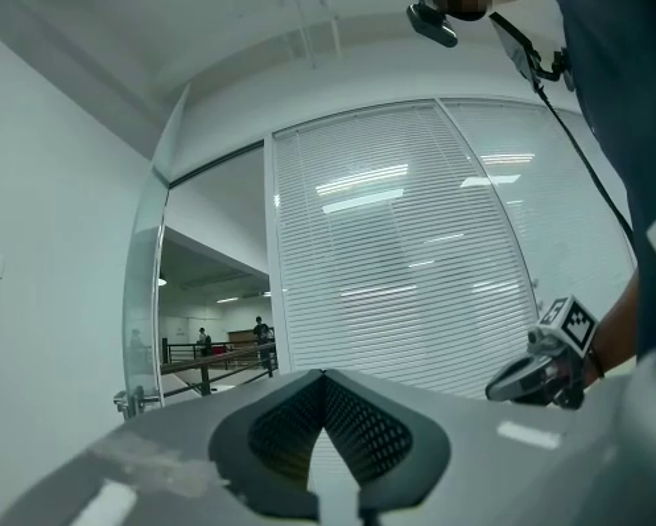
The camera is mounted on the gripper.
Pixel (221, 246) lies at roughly 2.136 m from the camera.
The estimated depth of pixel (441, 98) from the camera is 0.999 m.
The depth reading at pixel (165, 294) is 3.660 m.
